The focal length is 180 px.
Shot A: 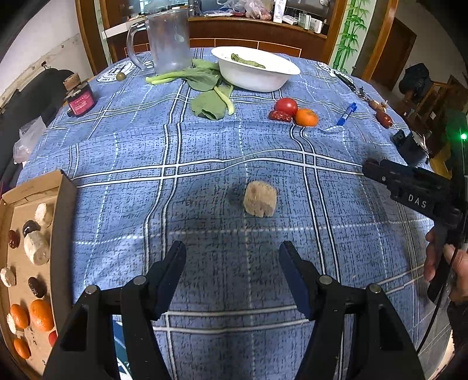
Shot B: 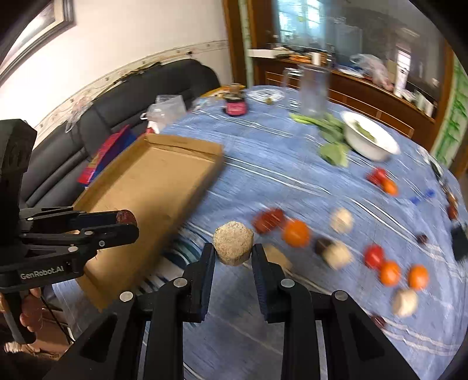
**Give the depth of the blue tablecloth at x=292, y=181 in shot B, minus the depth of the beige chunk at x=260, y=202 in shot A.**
133 mm

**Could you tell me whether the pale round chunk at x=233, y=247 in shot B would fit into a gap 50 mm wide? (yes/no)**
yes

